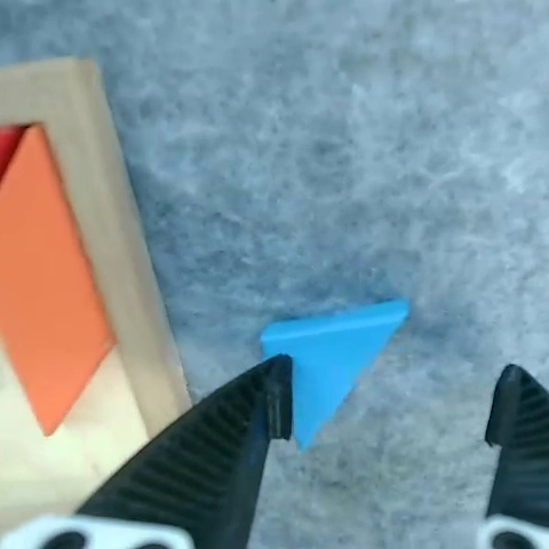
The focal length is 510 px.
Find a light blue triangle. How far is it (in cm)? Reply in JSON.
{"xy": [332, 348], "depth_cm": 11.1}
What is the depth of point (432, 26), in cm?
9.5
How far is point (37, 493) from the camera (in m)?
0.142
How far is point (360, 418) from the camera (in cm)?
13.0
